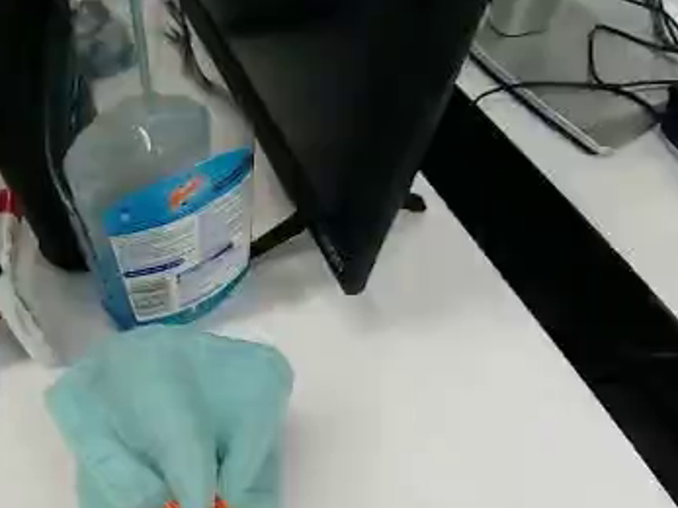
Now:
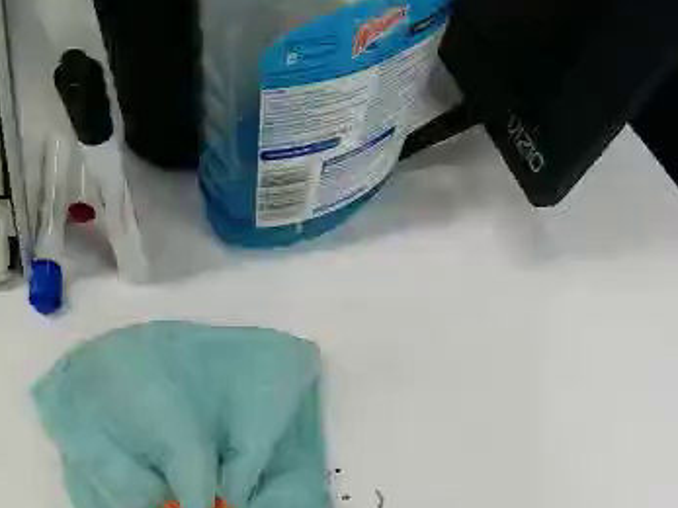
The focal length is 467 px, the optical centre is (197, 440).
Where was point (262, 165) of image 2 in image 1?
[127, 280]
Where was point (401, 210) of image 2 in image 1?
[264, 292]
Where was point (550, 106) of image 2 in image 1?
[338, 224]
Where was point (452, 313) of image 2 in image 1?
[301, 377]
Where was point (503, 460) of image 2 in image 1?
[340, 495]
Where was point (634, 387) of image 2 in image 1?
[446, 428]
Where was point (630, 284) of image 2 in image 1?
[444, 343]
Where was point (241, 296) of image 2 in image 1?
hidden
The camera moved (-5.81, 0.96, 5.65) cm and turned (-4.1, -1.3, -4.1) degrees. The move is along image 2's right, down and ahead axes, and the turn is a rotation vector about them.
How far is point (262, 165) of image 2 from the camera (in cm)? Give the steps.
Match in image 1: (127, 280)
Lens distortion: small
With the camera's turn undone = (127, 280) rotated by (4.1, 1.3, 4.1) degrees = (149, 238)
Disparity in x = 149 - 262 = -113 px
Pixels from centre = 149 - 197 = -48 px
Depth = (focal length * move right - pixels from centre * move ahead) / disparity = (467 * (-5.81) - (-48) * 5.65) / (-113) = (-2713.27 - (-271.2)) / (-113) = -2442.07 / (-113) = 21.6 cm
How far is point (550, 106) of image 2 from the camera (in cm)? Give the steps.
Match in image 1: (338, 224)
Lens distortion: too large to triangulate
Estimated depth ≈ 19.9 cm
